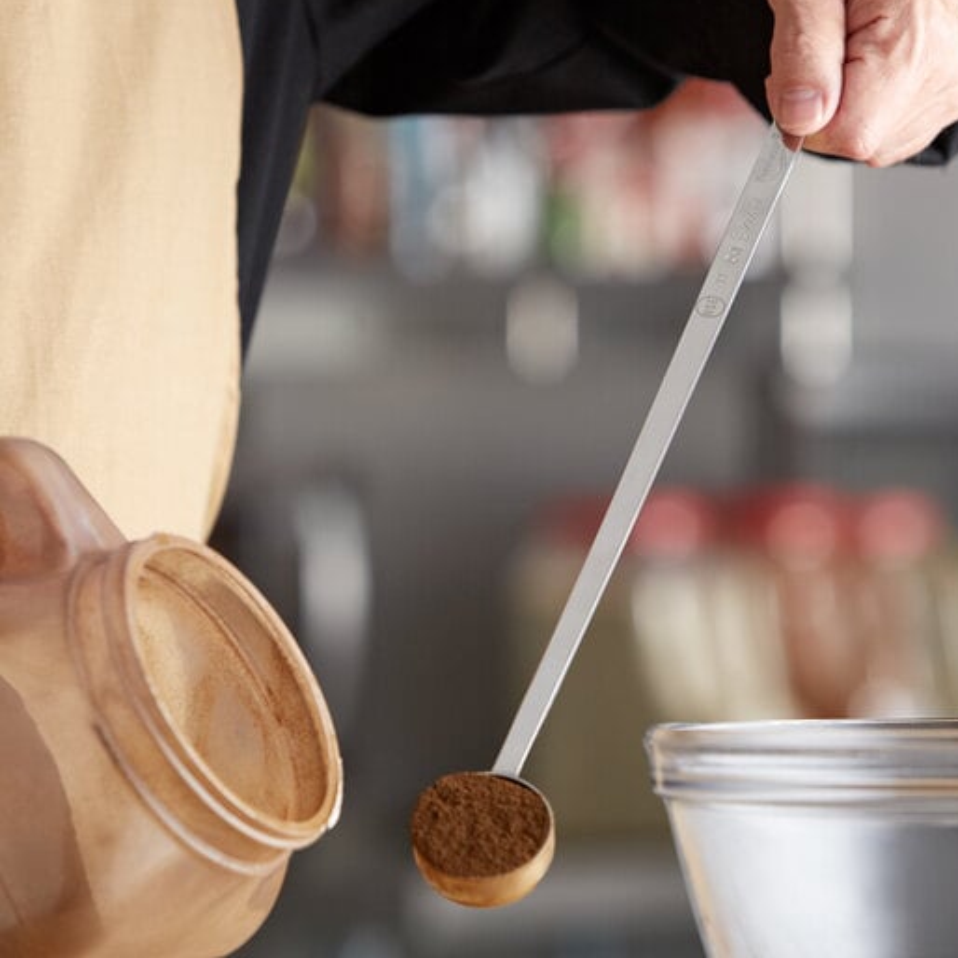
**Question:** Verify: width of the spoon bowl at (483,837) > 20 mm? Yes or no?
**Answer:** Yes.

**Question:** Can you tell how far the long handled measuring spoon is from the camera? (in mm) Roughly is fine. Number only.
**Answer:** 1058

